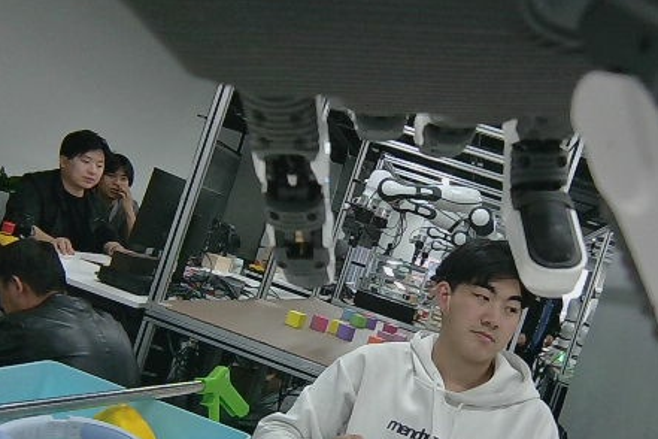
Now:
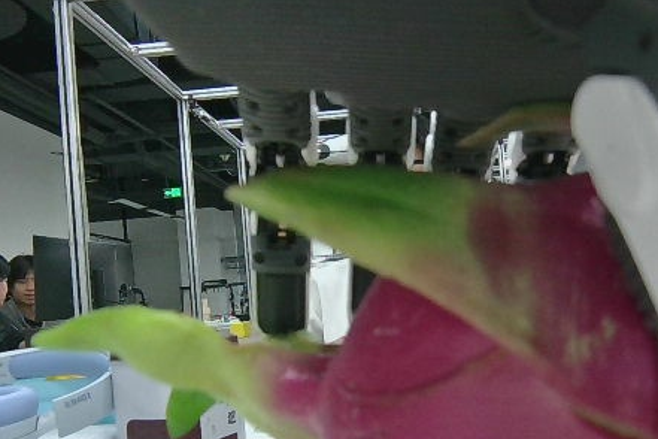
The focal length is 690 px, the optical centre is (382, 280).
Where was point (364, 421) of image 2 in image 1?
out of view
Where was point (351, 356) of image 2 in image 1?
out of view
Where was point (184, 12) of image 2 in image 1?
on the gripper
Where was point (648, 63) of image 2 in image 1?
on the gripper
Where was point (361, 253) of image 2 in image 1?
out of view
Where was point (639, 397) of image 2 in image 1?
out of view
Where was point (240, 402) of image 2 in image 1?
out of view
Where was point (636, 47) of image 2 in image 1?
on the gripper
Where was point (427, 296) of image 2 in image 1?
out of view
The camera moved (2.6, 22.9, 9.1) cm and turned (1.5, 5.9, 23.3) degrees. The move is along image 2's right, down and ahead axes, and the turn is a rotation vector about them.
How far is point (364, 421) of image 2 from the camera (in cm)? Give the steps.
Match in image 1: out of view, so can't triangulate
Depth by eye ≈ 10.4 cm
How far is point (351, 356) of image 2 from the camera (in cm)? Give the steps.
Match in image 1: out of view, so can't triangulate
Depth by eye ≈ 10.8 cm
